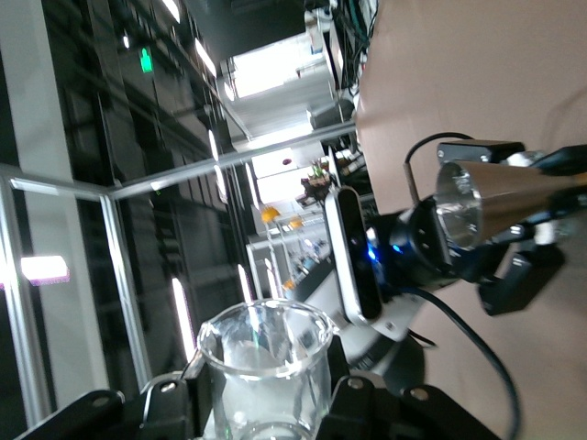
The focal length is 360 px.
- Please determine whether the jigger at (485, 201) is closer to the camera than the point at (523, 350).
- Yes
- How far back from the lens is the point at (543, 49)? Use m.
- Roughly 0.308 metres
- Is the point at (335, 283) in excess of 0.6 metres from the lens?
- No
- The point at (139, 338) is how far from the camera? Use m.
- Roughly 1.540 metres
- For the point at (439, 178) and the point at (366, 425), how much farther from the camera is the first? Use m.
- Roughly 0.113 metres
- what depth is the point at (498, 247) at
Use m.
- Roughly 0.224 metres
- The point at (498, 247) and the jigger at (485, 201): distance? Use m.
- Roughly 0.068 metres
